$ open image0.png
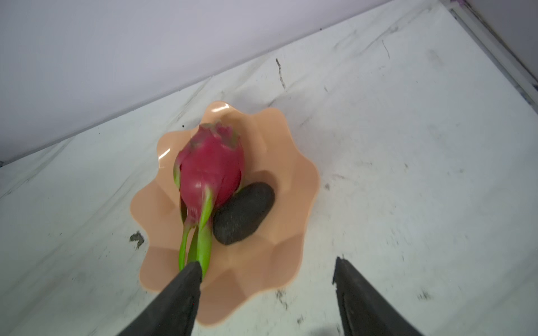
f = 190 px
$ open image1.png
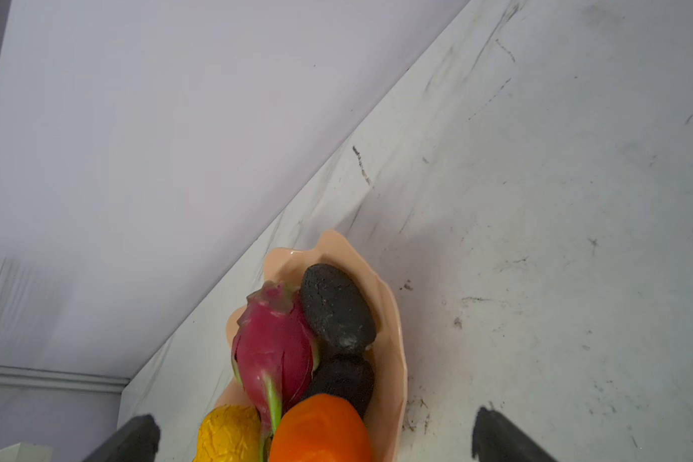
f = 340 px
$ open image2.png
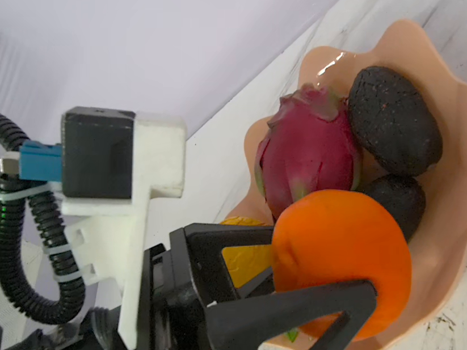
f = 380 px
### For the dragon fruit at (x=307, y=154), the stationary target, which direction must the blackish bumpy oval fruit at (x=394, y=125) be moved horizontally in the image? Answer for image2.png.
Left

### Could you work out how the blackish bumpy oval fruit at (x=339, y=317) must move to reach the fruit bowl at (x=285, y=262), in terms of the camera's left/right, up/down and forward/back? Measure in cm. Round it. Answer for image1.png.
5 centimetres left / 4 centimetres up / 9 centimetres forward

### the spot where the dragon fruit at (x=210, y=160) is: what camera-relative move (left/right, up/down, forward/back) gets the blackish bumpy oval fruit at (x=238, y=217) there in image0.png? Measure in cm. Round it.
3 centimetres left / 7 centimetres up / 1 centimetre back

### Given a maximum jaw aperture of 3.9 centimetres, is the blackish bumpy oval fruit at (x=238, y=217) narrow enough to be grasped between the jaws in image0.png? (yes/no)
No

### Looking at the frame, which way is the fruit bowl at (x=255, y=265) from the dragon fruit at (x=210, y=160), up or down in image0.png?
Down

